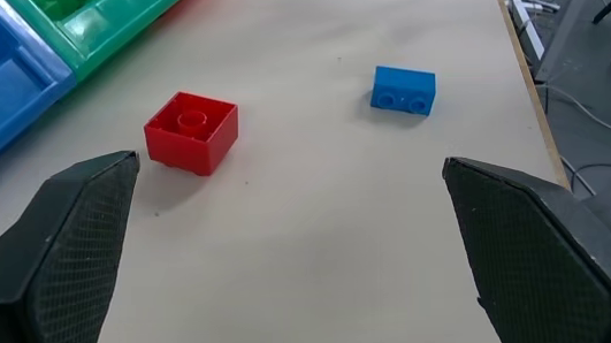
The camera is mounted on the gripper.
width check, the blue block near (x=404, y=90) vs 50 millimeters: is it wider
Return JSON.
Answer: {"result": false}
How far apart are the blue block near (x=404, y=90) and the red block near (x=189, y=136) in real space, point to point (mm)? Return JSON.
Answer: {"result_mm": 112}
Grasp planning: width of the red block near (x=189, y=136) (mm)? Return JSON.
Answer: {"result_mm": 37}
